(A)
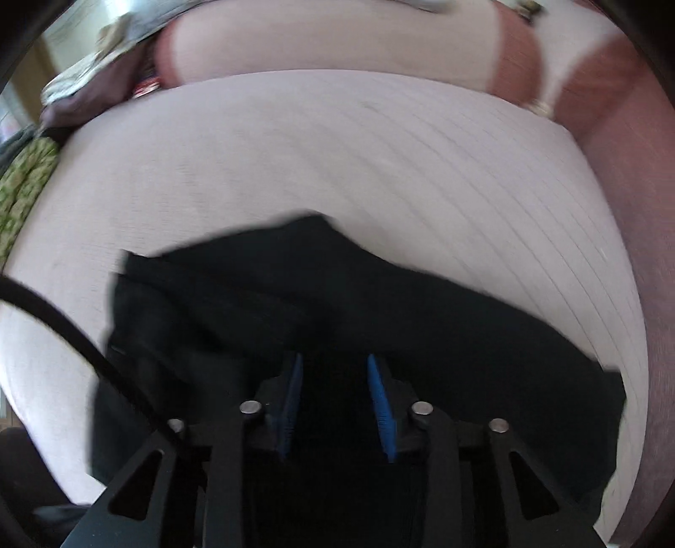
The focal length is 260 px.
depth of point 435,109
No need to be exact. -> The camera sees point 435,109 at a depth of 22 cm.
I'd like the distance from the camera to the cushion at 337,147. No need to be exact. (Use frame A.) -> The range from the camera to the cushion at 337,147 is 20 cm.
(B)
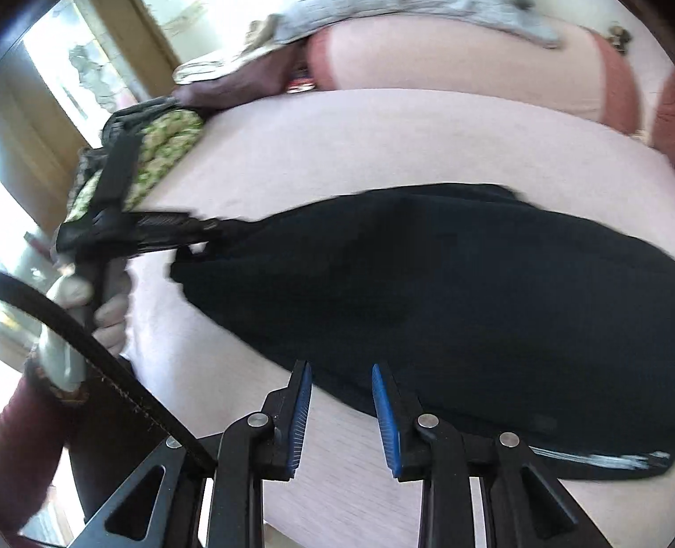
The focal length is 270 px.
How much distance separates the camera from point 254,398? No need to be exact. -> Judging by eye, point 254,398 is 20 cm from the camera.
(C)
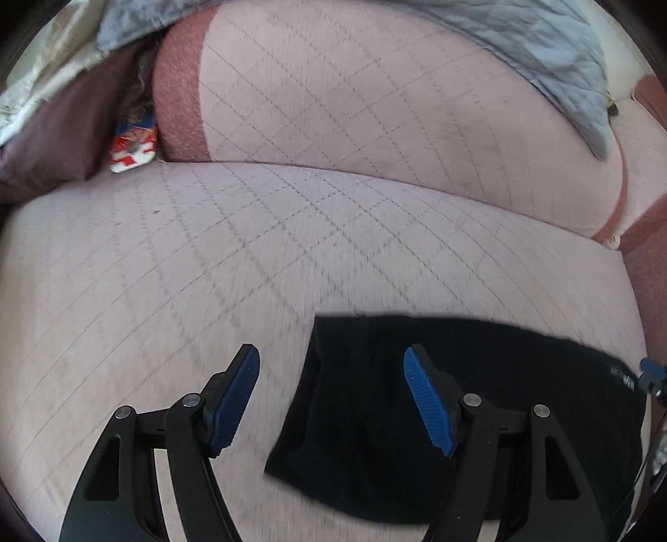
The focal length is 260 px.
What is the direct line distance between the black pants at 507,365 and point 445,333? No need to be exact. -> Point 445,333 lies at a distance from the black pants at 507,365 of about 6 cm.
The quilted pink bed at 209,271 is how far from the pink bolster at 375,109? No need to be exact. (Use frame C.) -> Measured in 3D, the distance from the pink bolster at 375,109 to the quilted pink bed at 209,271 is 22 cm.
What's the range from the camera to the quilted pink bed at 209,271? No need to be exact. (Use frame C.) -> The z-distance from the camera to the quilted pink bed at 209,271 is 17 cm.
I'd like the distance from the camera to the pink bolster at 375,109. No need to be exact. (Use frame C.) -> The estimated depth of the pink bolster at 375,109 from the camera is 22 cm.
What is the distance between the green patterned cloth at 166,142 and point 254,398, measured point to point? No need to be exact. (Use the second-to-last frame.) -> The segment joining the green patterned cloth at 166,142 and point 254,398 has a length of 69 cm.
